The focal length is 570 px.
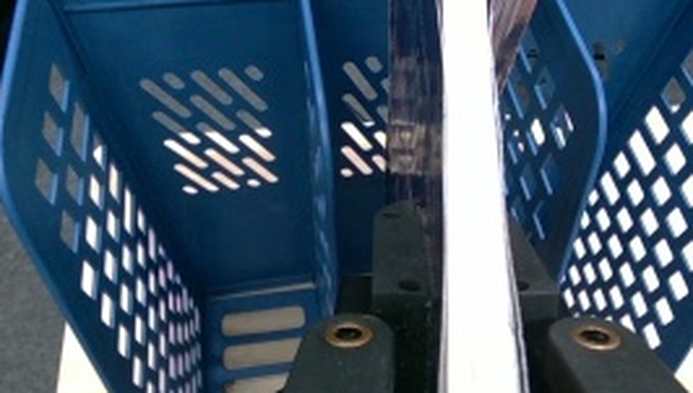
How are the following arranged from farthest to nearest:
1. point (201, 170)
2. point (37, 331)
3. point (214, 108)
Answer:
point (37, 331)
point (201, 170)
point (214, 108)

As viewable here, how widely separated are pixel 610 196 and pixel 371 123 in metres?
0.164

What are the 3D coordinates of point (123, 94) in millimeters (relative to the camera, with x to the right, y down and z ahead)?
(-90, -41, 239)

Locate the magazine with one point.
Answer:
(480, 170)

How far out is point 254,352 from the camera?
1.288ft

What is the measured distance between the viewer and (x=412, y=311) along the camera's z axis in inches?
3.15

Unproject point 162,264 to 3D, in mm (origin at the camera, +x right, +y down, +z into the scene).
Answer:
(-95, 36, 302)

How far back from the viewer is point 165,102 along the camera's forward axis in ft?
0.810

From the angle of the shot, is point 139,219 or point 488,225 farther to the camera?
point 139,219

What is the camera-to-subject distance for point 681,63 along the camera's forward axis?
0.781 feet

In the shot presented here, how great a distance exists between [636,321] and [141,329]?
0.251 metres

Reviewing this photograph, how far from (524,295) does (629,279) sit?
0.275 metres

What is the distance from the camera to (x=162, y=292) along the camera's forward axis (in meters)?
0.294

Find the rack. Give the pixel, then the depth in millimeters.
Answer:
(155,170), 282 millimeters

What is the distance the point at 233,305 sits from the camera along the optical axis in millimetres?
409

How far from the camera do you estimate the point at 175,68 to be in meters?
0.233

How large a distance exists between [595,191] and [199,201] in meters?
0.225

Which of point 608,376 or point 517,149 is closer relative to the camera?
point 608,376

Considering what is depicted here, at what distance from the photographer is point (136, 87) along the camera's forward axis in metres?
0.237
